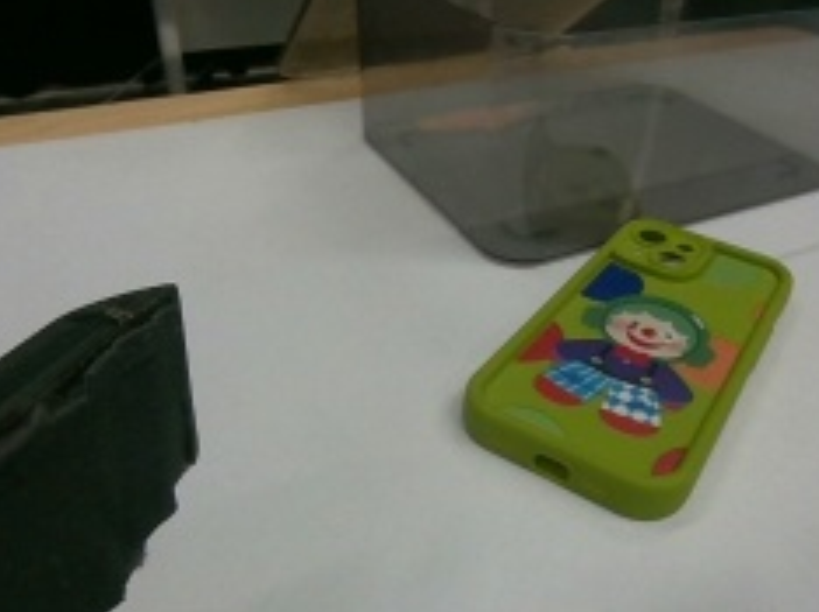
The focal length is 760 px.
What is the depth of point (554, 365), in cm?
25.6
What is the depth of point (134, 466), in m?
0.076
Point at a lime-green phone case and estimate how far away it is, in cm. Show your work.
Position in the image: (600, 396)
Opposite edges: (539, 308), (730, 404)
Apparent size = √((730 − 539)² + (404 − 308)²) = 214 px
True size ≈ 7.4 cm
Depth = focal length × true size ÷ apparent size = 760 × 7.4 ÷ 214 = 26.3 cm
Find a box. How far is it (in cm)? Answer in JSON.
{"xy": [617, 75], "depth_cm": 29.3}
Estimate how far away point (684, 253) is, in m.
0.320
